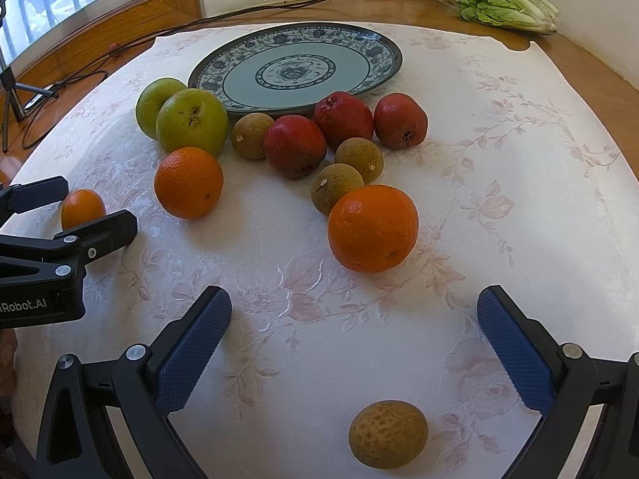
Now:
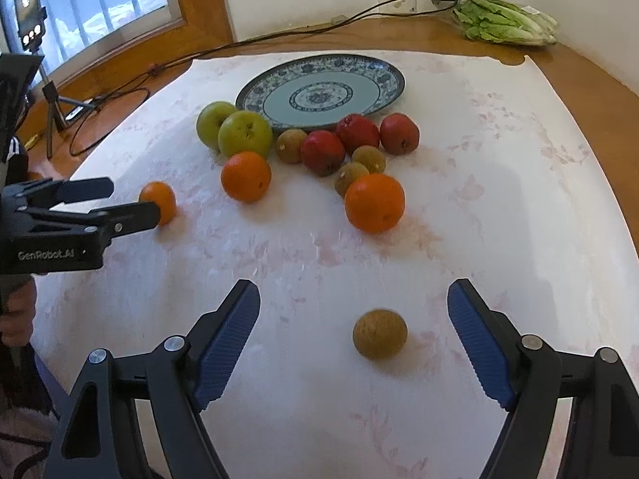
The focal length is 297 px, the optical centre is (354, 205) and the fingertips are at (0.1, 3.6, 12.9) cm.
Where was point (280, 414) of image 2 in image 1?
out of view
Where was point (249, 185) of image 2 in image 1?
[191, 195]
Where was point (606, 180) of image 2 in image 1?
out of view
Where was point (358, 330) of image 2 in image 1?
[359, 443]
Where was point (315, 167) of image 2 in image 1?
[284, 166]
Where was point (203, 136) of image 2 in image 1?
[142, 123]
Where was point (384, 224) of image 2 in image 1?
[388, 262]
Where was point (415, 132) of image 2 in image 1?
[422, 119]
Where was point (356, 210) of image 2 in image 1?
[348, 242]
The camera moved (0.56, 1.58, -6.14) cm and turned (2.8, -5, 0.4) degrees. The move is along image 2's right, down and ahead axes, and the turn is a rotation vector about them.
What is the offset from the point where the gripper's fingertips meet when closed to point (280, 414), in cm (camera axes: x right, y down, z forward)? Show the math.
In image 1: out of view, so can't triangulate
Estimated depth ≈ 11.4 cm
Right of the camera ≈ -3.6 cm
Down from the camera ≈ 10.2 cm
Offset = (right, down, depth) - fingertips = (-3.6, 10.2, 11.4) - (0.1, 3.6, 12.9) = (-3.7, 6.6, -1.5) cm
Would closing now pinch that exact spot? no
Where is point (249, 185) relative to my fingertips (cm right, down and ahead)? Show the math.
In image 1: (191, 195)
Lens distortion: too large to triangulate
Estimated depth ≈ 19.0 cm
Right of the camera ≈ -7.1 cm
Down from the camera ≈ -1.3 cm
Offset = (right, down, depth) - fingertips = (-7.1, -1.3, 19.0) - (0.1, 3.6, 12.9) = (-7.2, -4.9, 6.1) cm
Would closing now pinch that exact spot? no
